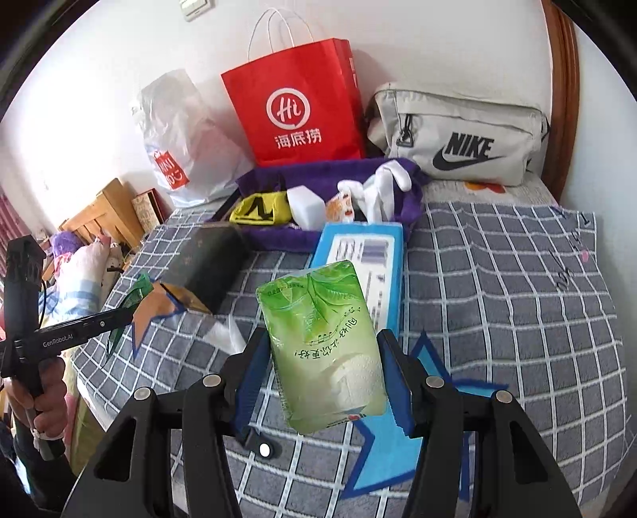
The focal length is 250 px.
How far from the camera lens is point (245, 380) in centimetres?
7.8

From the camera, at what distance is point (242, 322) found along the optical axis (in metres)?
0.28

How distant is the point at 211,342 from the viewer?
273 mm

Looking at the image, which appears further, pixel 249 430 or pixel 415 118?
pixel 415 118

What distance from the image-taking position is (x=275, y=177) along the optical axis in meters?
0.48

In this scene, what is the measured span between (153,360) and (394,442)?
317mm

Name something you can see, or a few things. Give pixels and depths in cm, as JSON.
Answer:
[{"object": "pale green tissue pack", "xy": [325, 347], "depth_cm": 10.5}]

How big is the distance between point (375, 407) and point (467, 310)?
184 millimetres

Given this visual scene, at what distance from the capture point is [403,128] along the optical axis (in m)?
0.36

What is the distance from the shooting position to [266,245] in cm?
34.9

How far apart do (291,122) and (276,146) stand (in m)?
0.07

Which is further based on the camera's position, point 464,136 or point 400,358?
point 464,136

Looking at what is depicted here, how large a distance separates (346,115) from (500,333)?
404mm

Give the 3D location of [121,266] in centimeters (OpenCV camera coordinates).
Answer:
(-101.3, -2.6, 92.0)

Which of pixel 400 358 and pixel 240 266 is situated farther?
pixel 240 266

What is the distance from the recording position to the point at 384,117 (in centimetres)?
36.8

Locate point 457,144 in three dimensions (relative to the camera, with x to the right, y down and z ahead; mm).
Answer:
(226, -214, 330)

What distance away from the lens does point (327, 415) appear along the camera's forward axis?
0.09 metres
